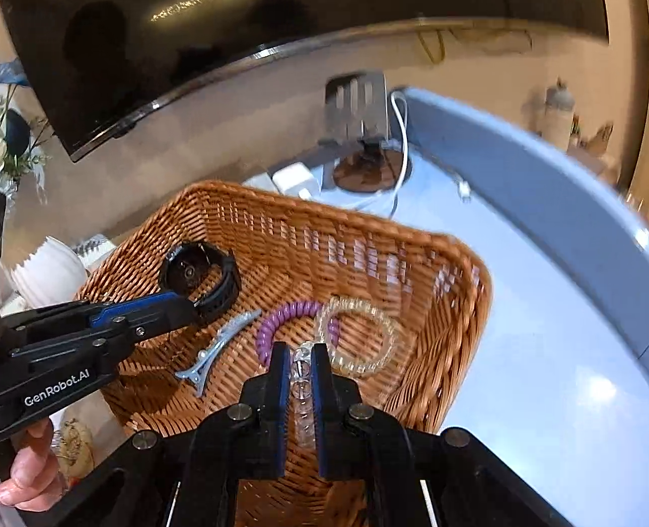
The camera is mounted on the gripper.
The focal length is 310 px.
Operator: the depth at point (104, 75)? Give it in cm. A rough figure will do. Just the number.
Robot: 18
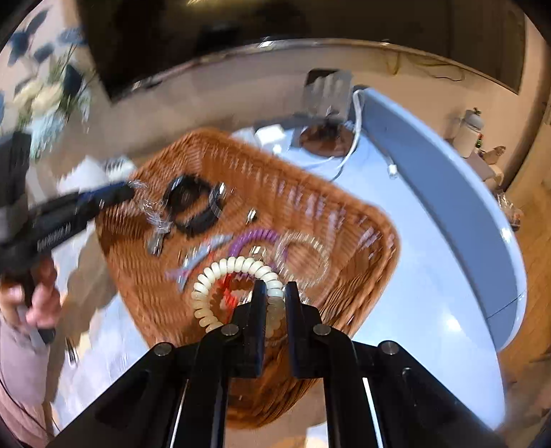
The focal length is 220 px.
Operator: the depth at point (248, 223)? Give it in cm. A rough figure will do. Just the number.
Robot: 23
